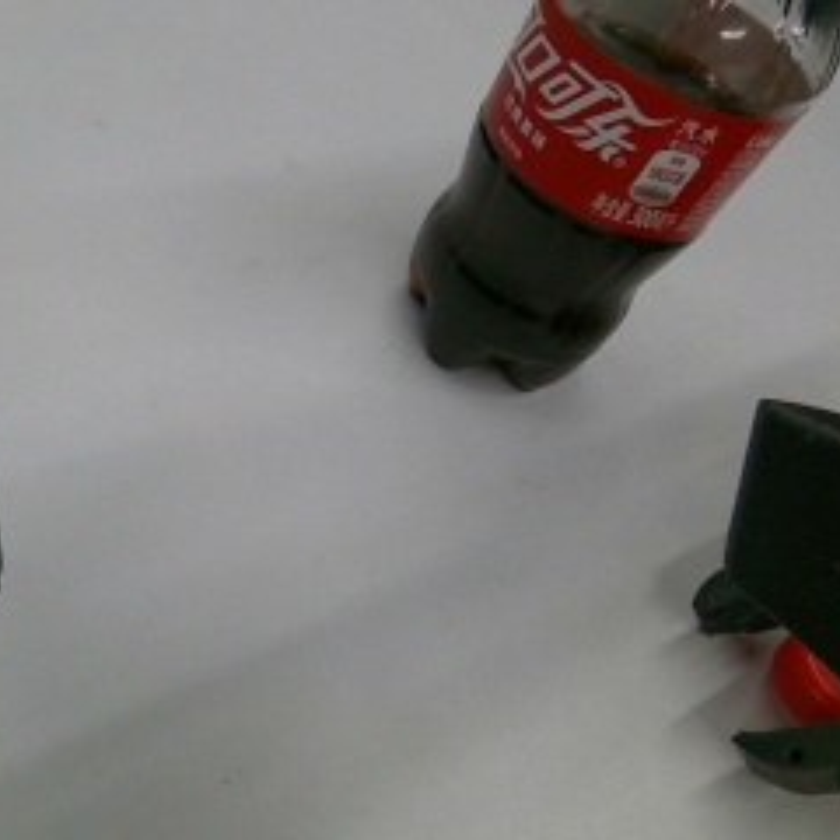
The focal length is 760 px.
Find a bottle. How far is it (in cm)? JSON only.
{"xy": [649, 96], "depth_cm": 14.8}
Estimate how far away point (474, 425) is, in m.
0.212
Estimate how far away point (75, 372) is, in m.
0.189
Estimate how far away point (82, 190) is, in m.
0.222
